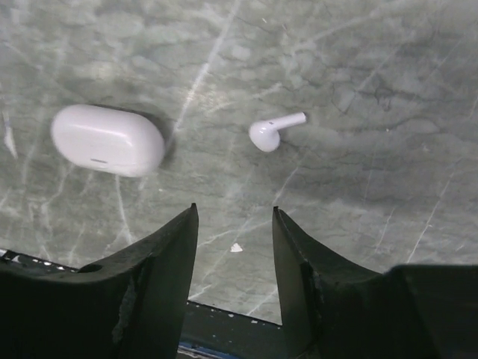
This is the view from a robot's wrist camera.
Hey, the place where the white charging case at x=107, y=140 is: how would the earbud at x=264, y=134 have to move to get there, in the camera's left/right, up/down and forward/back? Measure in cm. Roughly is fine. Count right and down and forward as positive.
(-9, 0, 1)

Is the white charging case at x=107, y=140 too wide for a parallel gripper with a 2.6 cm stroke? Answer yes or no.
yes

